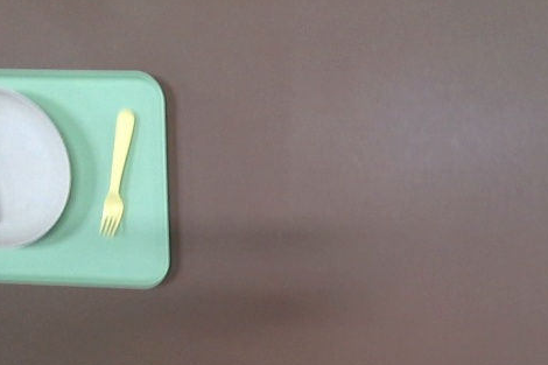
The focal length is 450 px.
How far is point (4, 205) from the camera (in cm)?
58.2
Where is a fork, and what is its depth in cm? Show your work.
Position in the image: (118, 169)
Edge pixels: (109, 236), (128, 109)
Size in pixels = sqrt((128 - 109)^2 + (236 - 109)^2) = 128 px
Physical size ≈ 16.2 cm
Distance from the camera = focal length * physical size / size in pixels = 450 * 16.2 / 128 = 57.0 cm
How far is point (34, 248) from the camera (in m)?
0.591
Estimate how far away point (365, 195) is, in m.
0.551
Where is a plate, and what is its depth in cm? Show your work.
Position in the image: (28, 167)
Edge pixels: (13, 91), (13, 247)
Size in pixels = 247 - 91 = 156 px
Physical size ≈ 19.6 cm
Distance from the camera = focal length * physical size / size in pixels = 450 * 19.6 / 156 = 56.5 cm
